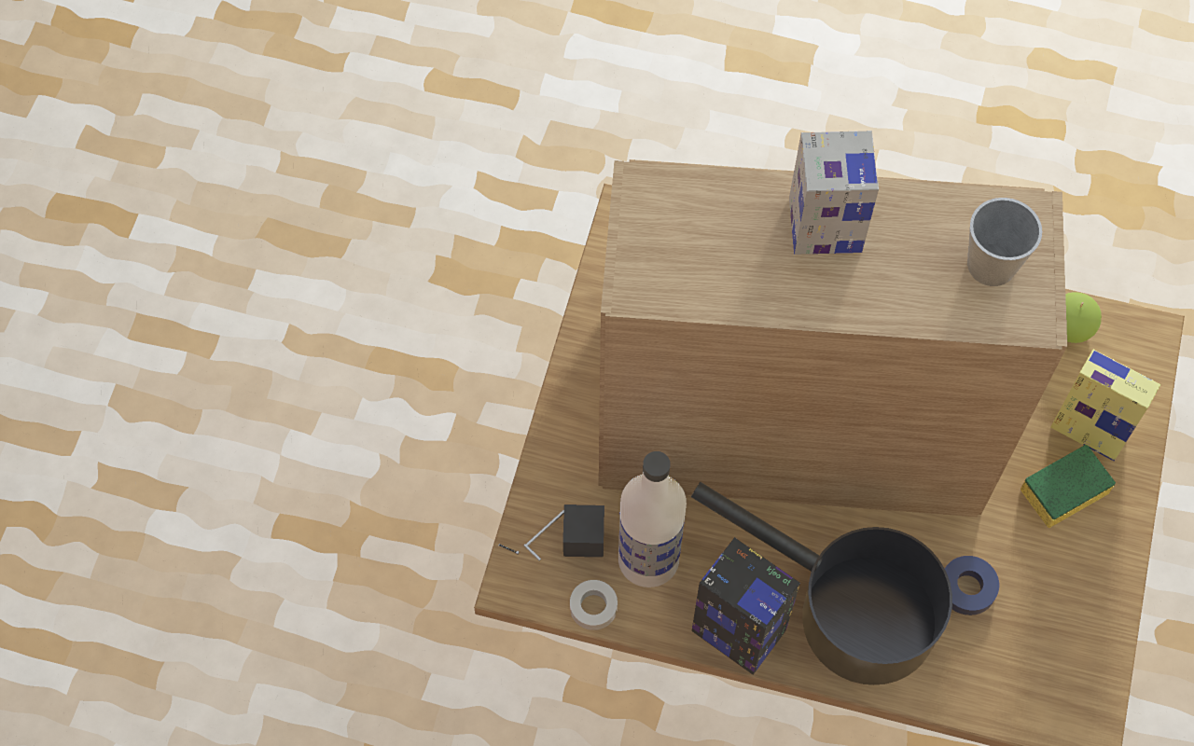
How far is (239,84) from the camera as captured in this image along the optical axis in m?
3.435

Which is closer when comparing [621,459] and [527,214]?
[621,459]

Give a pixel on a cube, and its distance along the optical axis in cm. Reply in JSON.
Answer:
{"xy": [583, 531], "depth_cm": 231.4}

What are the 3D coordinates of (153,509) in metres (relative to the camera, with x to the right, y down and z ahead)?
(-0.721, 0.222, 3.075)

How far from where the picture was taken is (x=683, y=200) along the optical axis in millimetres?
2027

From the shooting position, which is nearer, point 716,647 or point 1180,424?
point 716,647

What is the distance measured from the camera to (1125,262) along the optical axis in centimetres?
328.2

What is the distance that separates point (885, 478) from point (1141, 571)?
351mm

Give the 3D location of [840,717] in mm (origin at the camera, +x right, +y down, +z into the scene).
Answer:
(378, 534, 2930)

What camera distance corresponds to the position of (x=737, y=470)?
90.73 inches

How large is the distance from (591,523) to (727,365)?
0.365 m

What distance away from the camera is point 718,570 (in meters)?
2.157

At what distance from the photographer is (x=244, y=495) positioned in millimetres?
3086

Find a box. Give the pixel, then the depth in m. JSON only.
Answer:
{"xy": [833, 192], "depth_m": 1.886}

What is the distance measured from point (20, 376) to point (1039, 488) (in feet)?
5.687

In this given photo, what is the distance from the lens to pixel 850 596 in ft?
7.634

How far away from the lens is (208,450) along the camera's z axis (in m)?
3.120

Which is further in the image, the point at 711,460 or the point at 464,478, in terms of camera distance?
the point at 464,478

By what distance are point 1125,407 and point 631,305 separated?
27.31 inches
